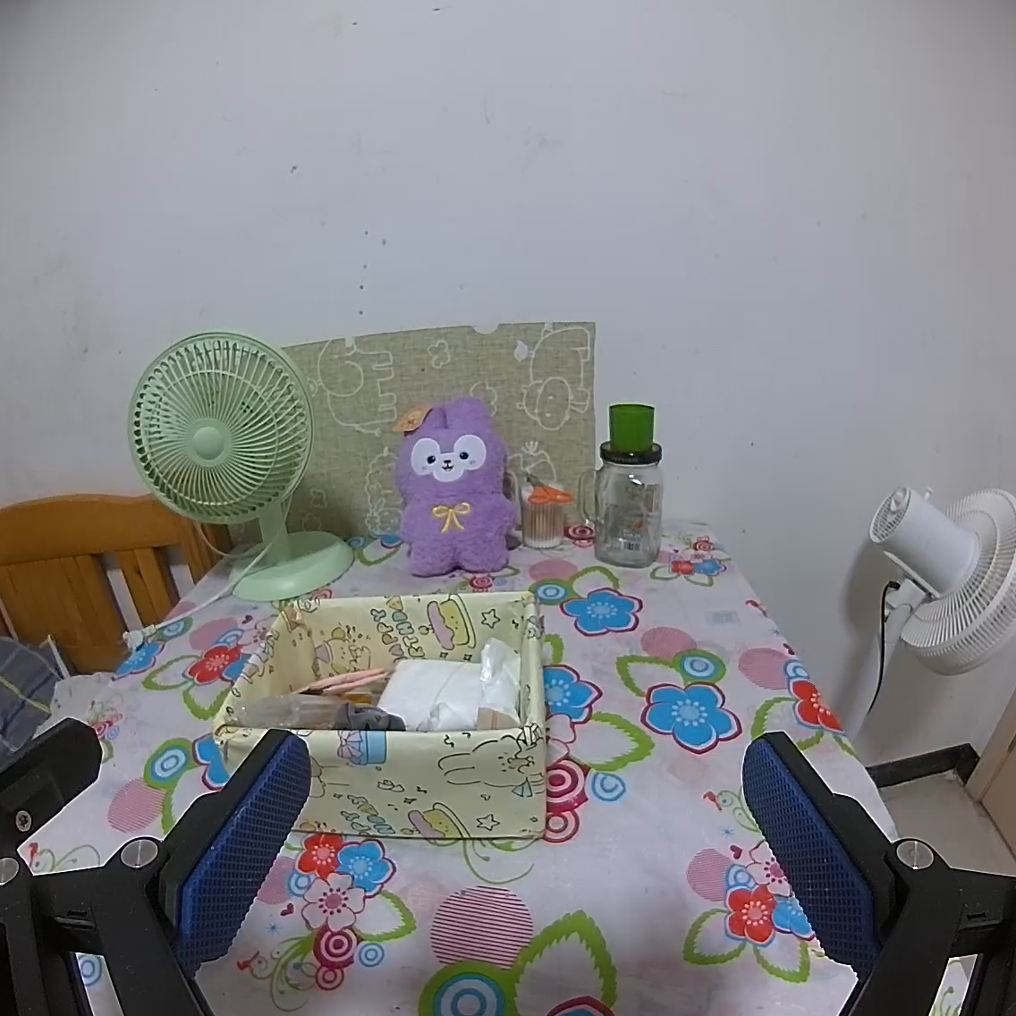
In a swap of the white floor fan at (x=951, y=579) and the purple plush toy, is the purple plush toy's trip across the image toward the left or right?
right
Starting at the middle of the photo, does the path to the white floor fan at (x=951, y=579) head towards or away from the right border?
towards
Which direction, as seen by the camera, would carry the green desk fan at (x=226, y=453) toward the purple plush toy rather than away from it: left or right?
right
